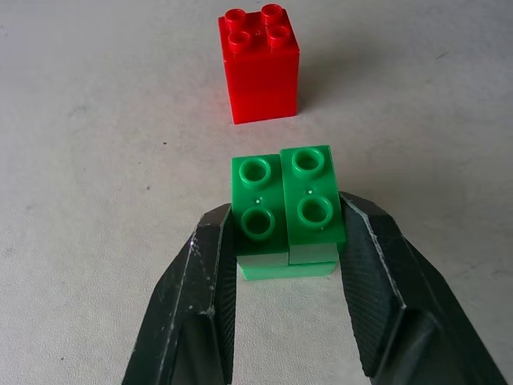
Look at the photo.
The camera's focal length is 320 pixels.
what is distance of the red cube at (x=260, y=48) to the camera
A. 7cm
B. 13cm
B
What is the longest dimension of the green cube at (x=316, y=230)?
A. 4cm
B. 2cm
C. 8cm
A
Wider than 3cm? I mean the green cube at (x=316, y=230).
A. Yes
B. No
B
